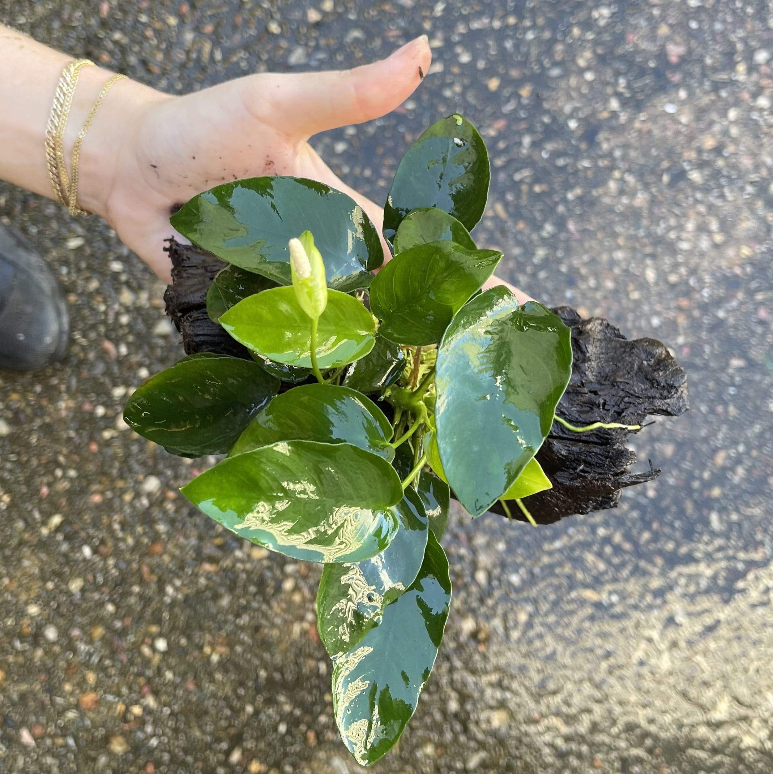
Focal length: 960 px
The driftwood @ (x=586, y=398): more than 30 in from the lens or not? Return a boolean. false
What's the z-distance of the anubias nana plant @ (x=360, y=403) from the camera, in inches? 12.1 in
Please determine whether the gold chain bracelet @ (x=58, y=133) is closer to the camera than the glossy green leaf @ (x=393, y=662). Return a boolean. false
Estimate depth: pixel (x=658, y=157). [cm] 55.4 cm
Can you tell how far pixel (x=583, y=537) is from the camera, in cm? 53.5 cm
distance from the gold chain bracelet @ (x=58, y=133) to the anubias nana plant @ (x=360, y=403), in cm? 23.4 cm
